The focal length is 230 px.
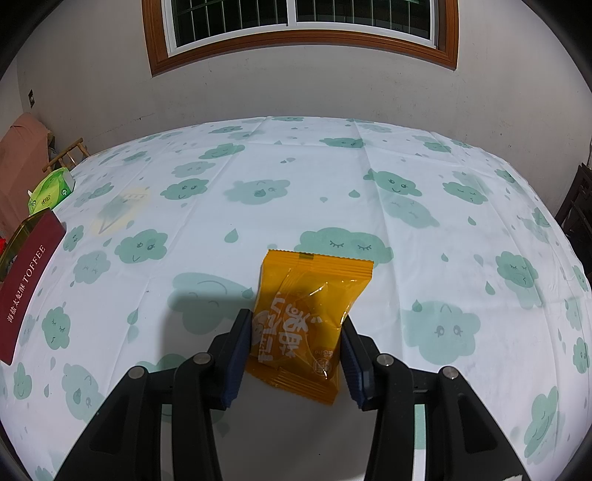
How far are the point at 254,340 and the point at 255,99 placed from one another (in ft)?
3.726

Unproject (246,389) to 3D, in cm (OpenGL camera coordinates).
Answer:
(-2.4, -7.2, -10.5)

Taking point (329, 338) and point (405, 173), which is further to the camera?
point (405, 173)

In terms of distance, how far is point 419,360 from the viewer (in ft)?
0.354

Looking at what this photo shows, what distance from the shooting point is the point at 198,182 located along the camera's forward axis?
0.797 feet

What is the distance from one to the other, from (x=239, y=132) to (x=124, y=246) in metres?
0.282

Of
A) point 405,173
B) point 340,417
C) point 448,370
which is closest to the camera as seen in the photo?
point 448,370

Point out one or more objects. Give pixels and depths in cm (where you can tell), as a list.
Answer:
- orange packet (309,325): 10.1 cm
- green tissue pack (52,190)
- tablecloth (296,178): 23.3 cm

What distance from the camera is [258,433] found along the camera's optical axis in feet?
0.292

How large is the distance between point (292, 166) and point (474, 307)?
0.233 metres

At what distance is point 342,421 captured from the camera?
3.60 inches

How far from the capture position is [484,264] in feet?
0.482

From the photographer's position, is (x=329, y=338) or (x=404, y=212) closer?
(x=329, y=338)

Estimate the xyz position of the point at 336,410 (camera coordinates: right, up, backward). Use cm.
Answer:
(2.3, -7.9, -9.6)

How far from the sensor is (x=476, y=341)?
10.8 centimetres

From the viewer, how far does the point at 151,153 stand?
1.137 feet

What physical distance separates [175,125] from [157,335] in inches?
52.08

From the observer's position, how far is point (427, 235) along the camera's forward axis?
0.171 metres
